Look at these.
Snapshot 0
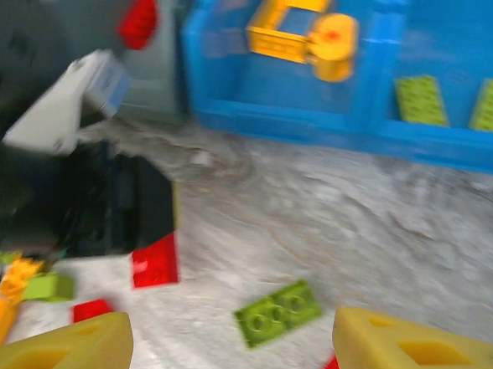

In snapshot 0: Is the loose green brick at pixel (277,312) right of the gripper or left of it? In the photo, the loose green brick at pixel (277,312) is found to the right of the gripper.
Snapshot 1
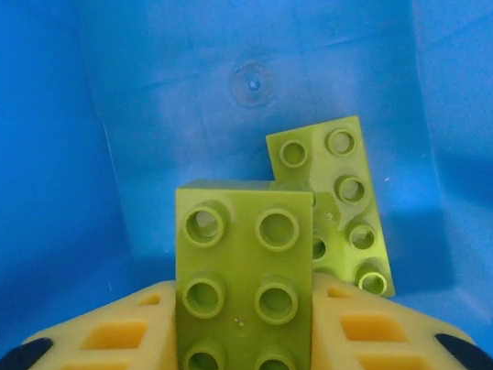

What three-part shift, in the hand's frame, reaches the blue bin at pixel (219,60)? My fingers reach the blue bin at pixel (219,60) once I move 0.008 m to the left, 0.048 m up and 0.073 m forward.
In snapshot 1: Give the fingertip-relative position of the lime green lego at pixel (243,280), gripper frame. Relative to the gripper's fingertips, the lime green lego at pixel (243,280) is positioned 0.000 m to the right, 0.014 m up and 0.009 m back.
